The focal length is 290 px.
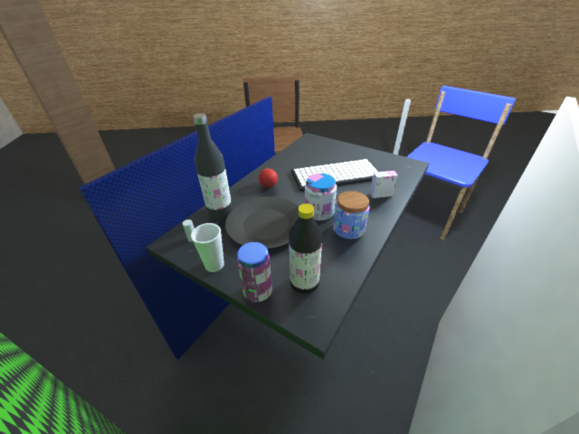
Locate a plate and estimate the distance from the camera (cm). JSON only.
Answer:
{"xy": [262, 221], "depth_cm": 86.5}

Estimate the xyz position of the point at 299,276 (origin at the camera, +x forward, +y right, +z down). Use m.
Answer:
(0.636, 0.022, 0.128)

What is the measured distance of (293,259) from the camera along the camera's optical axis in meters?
0.62

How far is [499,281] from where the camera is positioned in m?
0.76

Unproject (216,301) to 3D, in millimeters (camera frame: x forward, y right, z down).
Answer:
(1544, -382, 444)

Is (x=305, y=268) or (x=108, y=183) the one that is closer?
(x=305, y=268)

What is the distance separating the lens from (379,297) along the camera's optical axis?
1.68 metres

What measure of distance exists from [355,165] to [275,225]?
0.42 meters

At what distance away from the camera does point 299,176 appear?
102.6 cm

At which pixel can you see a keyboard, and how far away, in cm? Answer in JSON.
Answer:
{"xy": [338, 171], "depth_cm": 105.4}

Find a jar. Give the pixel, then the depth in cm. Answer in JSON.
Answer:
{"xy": [351, 214], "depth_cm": 74.8}

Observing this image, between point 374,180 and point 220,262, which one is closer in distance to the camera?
point 220,262

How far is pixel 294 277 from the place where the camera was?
2.132 feet

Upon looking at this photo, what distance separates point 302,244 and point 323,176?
12.65 inches

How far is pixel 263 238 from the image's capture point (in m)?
0.81

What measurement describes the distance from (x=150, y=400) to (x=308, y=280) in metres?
1.14

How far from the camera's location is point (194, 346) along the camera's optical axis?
58.20 inches

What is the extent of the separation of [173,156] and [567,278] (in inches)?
40.64

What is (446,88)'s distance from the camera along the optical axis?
1.91m
